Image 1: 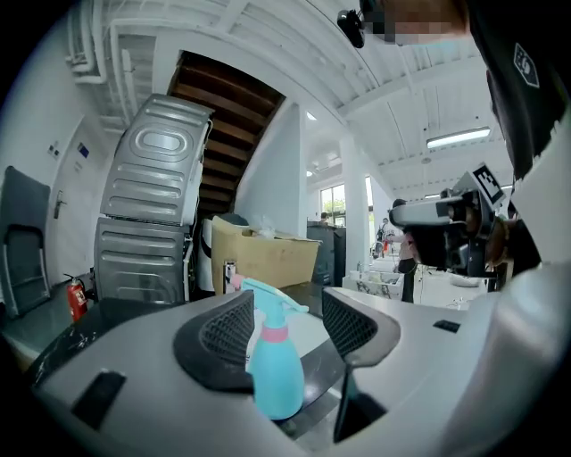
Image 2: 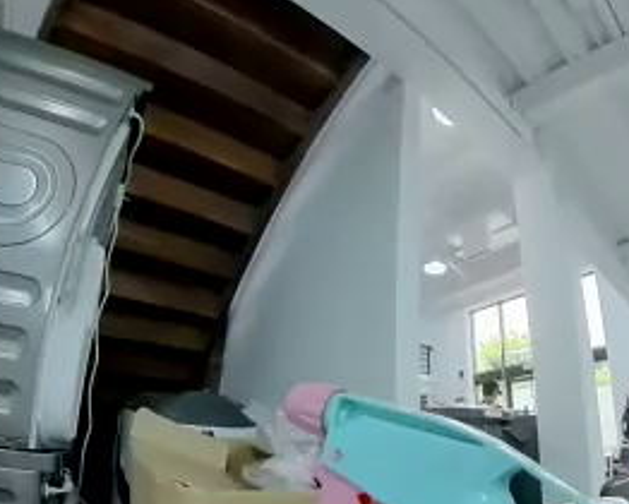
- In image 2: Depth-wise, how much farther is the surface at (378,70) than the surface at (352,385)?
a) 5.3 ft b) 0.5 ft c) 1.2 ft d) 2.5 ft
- d
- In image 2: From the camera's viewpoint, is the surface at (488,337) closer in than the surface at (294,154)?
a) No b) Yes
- a
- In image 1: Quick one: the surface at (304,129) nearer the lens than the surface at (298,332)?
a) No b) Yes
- a
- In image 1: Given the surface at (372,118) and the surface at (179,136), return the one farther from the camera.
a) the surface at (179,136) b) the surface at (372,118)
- b
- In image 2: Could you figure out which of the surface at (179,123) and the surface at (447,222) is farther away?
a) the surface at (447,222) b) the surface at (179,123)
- a
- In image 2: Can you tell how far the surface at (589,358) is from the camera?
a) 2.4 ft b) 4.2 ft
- b
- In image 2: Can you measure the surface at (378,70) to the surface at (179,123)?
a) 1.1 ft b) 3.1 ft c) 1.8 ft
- b
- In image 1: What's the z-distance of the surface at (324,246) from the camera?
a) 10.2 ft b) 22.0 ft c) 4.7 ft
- c
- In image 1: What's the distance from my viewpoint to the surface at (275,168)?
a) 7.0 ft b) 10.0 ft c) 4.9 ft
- c
